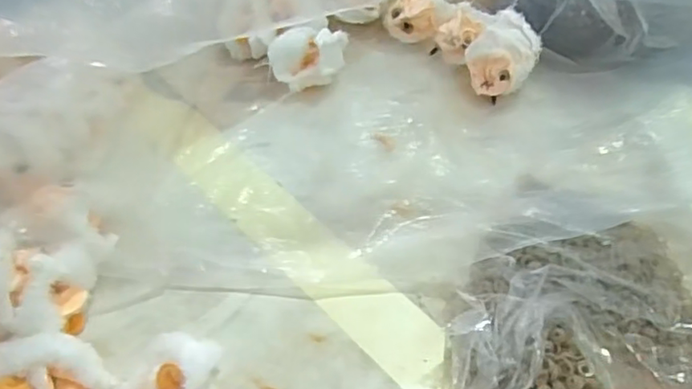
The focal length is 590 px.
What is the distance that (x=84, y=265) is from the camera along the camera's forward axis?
13.43 inches

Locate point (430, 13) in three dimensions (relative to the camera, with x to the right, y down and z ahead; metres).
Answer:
(0.070, -0.150, 0.485)

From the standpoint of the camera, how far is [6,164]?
352 mm

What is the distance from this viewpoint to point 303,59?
458 mm

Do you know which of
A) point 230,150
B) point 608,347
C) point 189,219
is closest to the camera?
point 608,347

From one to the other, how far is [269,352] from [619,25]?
342mm

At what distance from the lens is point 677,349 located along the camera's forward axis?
33.3 centimetres

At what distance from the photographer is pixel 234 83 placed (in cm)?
48.2

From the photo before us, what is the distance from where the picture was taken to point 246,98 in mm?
475

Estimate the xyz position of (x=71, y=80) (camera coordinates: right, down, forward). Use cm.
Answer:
(-17.1, -7.1, 36.6)

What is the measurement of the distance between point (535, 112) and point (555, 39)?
69 mm

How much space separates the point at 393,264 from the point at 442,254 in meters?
0.032

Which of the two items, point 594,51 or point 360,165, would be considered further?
point 594,51

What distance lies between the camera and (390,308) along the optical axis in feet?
1.167

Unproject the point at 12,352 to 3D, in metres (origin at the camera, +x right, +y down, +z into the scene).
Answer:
(-0.170, 0.080, 0.299)

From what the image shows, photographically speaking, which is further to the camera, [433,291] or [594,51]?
[594,51]

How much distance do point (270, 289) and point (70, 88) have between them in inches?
6.97

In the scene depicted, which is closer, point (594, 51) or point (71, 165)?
point (71, 165)

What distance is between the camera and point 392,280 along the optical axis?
1.203 ft

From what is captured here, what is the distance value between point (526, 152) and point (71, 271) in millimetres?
309

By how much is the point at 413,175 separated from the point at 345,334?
0.123 meters

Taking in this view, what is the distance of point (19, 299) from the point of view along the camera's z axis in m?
0.314

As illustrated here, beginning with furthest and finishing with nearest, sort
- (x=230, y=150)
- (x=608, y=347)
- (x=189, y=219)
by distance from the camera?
(x=230, y=150), (x=189, y=219), (x=608, y=347)
